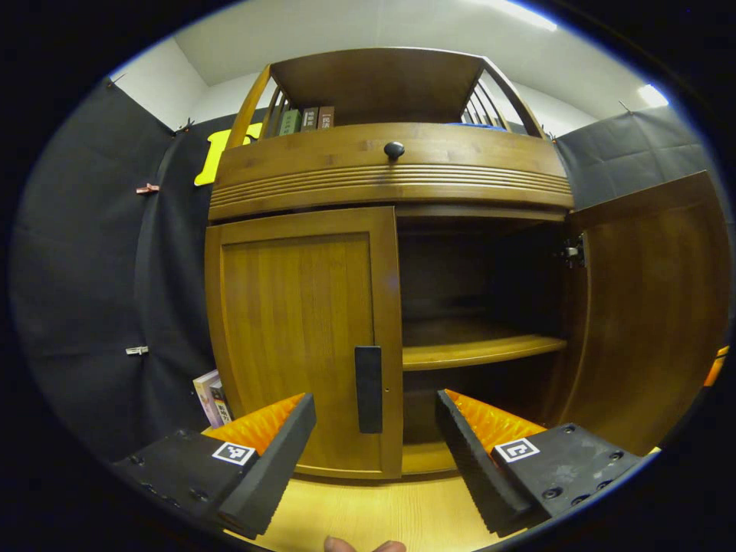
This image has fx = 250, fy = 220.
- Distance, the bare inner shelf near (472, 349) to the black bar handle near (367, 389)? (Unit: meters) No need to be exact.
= 0.17
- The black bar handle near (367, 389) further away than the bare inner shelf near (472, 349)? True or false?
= False
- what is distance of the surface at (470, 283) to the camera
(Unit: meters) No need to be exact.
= 0.67
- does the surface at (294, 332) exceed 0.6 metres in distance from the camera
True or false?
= False
